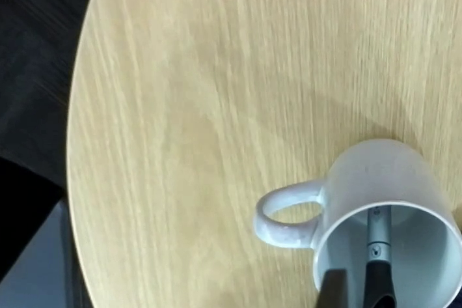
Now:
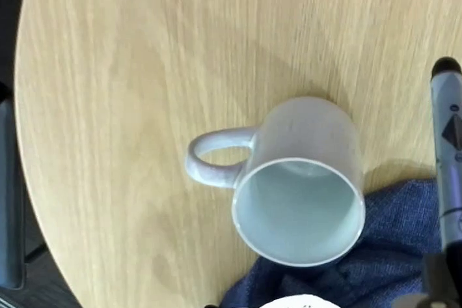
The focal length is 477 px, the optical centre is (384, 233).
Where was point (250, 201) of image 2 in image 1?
[328, 263]
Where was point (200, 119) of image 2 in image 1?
[259, 186]
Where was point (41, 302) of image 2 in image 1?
out of view
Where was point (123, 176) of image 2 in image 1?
[183, 259]
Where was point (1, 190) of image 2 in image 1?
[61, 291]
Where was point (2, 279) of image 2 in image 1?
out of view
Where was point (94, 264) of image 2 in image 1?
out of view
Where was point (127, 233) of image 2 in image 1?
out of view
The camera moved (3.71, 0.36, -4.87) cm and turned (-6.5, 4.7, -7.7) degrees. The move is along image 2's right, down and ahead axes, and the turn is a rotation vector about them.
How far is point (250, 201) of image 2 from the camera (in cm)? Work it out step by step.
Match in image 1: (328, 263)
Lens distortion: small
Without the rotation = (328, 263) rotated by (6.5, -4.7, 7.7) degrees = (288, 198)
Parallax in x = 288 - 250 = 38 px
Pixels from centre = 288 - 384 = -96 px
Depth = (focal length * move right - pixels from centre * move ahead) / parallax = (477 * 3.71 - (-96) * (-4.87)) / 38 = (1769.67 - 467.52) / 38 = 1302.15 / 38 = 34.3 cm
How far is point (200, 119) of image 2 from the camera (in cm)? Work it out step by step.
Match in image 1: (259, 186)
Lens distortion: small
Without the rotation = (259, 186) rotated by (6.5, -4.7, 7.7) degrees = (225, 109)
Parallax in x = 225 - 200 = 25 px
Pixels from centre = 225 - 384 = -159 px
Depth = (focal length * move right - pixels from centre * move ahead) / parallax = (477 * 3.71 - (-159) * (-4.87)) / 25 = (1769.67 - 774.33) / 25 = 995.34 / 25 = 39.8 cm
